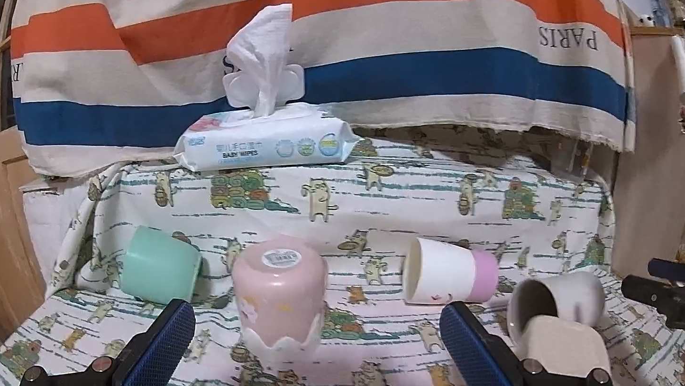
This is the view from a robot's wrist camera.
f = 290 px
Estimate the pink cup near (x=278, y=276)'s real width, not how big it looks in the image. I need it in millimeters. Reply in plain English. In reality, the pink cup near (x=278, y=276) is 77 millimeters wide.
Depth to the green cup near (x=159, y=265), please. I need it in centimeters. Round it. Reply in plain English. The estimated depth of the green cup near (x=159, y=265) from the camera is 31 centimeters.
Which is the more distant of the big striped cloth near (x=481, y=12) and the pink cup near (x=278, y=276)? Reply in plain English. From the camera's viewpoint, the farther of the big striped cloth near (x=481, y=12) and the pink cup near (x=278, y=276) is the big striped cloth.
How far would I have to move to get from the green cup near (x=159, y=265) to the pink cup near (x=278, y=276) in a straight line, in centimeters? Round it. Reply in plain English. The straight-line distance between the green cup near (x=159, y=265) and the pink cup near (x=278, y=276) is 17 centimeters.
